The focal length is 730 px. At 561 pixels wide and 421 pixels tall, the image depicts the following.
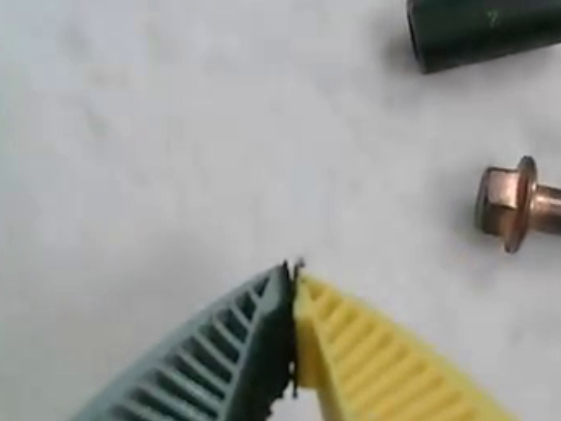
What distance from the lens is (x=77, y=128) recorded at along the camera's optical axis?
21.0 centimetres

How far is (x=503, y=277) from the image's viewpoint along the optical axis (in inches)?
6.85

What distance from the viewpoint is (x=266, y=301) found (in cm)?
12.5

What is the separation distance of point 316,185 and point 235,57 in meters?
0.044

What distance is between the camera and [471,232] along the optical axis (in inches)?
7.00

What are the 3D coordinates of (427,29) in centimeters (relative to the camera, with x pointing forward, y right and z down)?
(17.4, 3.6, -4.4)

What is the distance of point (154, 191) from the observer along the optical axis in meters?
0.200

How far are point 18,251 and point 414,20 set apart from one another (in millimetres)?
122

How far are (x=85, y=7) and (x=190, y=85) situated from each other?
43 mm

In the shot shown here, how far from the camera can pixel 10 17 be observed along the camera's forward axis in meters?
0.223

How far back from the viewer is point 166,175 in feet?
0.658

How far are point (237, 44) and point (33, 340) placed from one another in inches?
3.75

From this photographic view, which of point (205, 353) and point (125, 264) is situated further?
point (125, 264)

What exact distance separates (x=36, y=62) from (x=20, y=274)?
62 mm

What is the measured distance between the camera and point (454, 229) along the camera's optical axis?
179 mm

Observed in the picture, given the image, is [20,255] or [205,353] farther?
[20,255]

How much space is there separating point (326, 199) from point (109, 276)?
0.060 meters

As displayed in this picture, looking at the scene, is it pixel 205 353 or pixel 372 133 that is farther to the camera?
pixel 372 133

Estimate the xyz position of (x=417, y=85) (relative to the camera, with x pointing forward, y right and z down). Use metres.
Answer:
(0.188, 0.036, -0.033)

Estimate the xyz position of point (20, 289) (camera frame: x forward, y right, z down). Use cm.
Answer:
(20.3, -6.8, 2.1)

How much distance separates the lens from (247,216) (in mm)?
192
